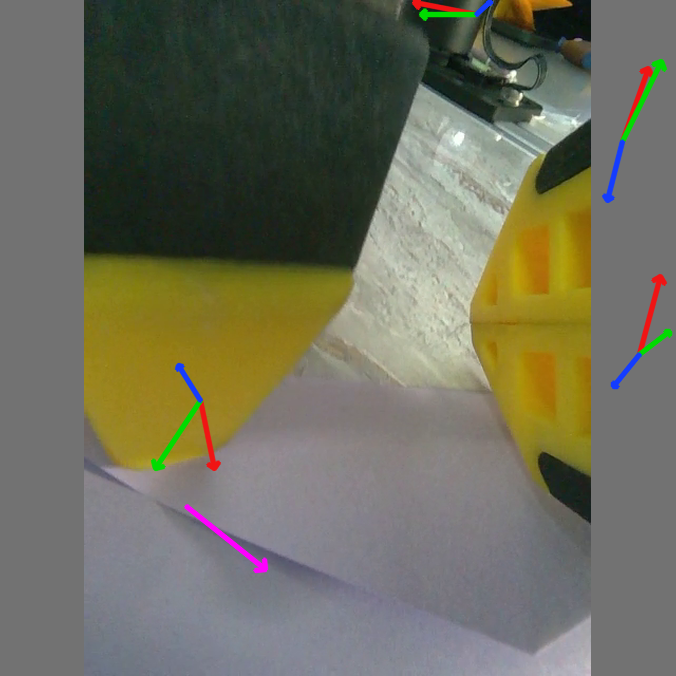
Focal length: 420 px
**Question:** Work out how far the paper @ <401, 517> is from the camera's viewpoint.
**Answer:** 7.1 centimetres

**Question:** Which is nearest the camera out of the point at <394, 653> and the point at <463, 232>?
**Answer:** the point at <394, 653>

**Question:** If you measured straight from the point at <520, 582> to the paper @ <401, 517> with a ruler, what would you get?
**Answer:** 2.2 centimetres

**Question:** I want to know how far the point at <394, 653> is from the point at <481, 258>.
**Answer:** 11.7 centimetres

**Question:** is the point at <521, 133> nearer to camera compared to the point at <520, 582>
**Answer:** no

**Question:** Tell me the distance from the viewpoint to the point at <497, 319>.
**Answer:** 7.6 centimetres

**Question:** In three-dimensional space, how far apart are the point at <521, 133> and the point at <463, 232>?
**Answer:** 17.5 centimetres

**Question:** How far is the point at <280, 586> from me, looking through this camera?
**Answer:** 5.9 centimetres

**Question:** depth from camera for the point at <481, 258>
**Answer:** 14.1 centimetres

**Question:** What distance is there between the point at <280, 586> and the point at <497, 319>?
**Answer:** 5.7 centimetres

